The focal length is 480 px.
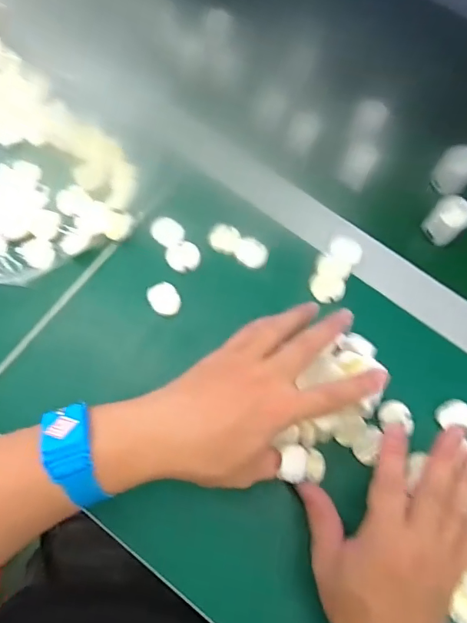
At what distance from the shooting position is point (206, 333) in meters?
0.419

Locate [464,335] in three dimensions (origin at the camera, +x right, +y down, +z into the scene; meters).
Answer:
(0.209, 0.022, 0.435)

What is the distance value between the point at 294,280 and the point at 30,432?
24.4cm

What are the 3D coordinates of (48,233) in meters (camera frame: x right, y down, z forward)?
(-0.169, -0.071, 0.432)

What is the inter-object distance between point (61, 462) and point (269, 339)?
0.154 metres

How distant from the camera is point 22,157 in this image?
0.459 meters

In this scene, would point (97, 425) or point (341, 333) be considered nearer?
point (97, 425)

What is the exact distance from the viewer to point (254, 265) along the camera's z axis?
428 millimetres

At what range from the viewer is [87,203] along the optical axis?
1.403 feet

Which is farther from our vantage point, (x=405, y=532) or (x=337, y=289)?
(x=337, y=289)

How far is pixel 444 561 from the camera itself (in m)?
0.305

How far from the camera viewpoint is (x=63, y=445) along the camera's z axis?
274 mm

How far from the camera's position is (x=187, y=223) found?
1.416 ft

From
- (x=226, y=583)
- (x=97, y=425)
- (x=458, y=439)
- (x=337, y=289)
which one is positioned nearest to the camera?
(x=97, y=425)

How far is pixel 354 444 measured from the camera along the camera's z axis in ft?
1.242

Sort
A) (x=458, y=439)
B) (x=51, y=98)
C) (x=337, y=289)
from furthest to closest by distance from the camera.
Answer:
(x=51, y=98), (x=337, y=289), (x=458, y=439)

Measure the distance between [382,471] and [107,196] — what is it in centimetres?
32.4

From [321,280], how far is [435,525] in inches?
8.09

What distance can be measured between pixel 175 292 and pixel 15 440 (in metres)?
0.179

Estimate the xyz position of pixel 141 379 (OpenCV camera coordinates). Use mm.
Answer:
(-80, 59, 412)

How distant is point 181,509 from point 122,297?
0.183 m

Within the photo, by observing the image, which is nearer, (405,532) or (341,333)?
(405,532)

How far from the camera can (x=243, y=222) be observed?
43.5 centimetres
